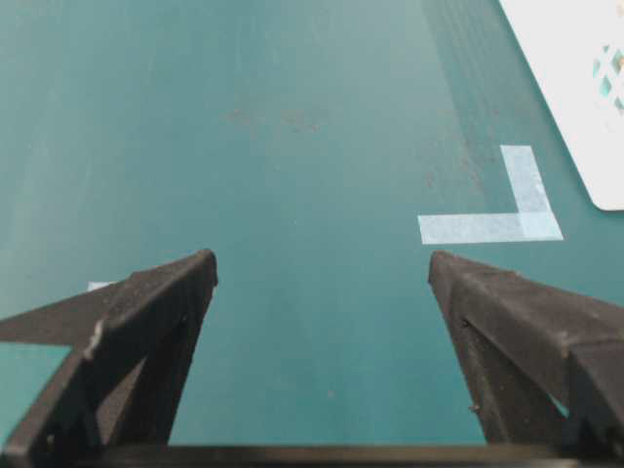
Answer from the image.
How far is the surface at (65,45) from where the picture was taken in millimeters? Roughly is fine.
372
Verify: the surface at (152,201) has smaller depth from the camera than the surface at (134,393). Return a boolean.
false
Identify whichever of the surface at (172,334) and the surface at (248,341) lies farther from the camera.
surface at (248,341)
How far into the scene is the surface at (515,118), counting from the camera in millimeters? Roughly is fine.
371
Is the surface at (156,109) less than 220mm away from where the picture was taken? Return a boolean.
false
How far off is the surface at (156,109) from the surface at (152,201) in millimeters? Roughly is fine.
65
